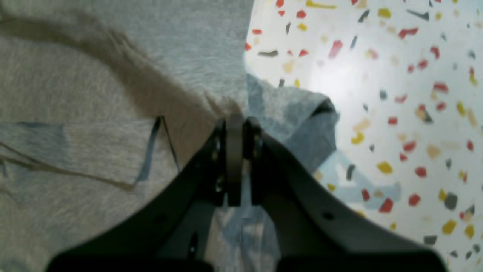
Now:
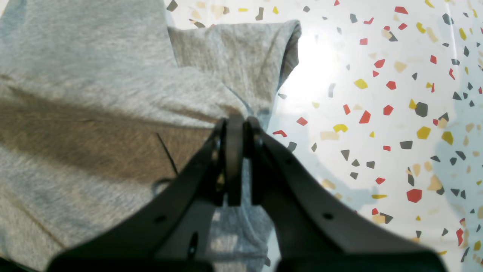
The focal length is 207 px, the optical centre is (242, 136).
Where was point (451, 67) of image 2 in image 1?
out of view
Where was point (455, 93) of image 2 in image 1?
out of view
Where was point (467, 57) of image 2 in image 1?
out of view
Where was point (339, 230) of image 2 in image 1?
on the gripper
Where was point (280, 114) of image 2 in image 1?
hidden
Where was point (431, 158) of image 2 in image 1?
out of view
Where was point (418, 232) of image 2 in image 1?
out of view
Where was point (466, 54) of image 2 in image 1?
out of view
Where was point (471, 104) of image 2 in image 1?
out of view
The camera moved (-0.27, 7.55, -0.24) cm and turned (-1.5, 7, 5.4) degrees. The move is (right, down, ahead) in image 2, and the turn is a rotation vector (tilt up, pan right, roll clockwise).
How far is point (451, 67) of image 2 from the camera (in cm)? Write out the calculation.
In image 1: out of view, so can't triangulate
Estimated depth: about 20.7 cm
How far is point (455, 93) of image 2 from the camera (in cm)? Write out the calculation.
In image 1: out of view, so can't triangulate
Estimated depth: about 20.3 cm
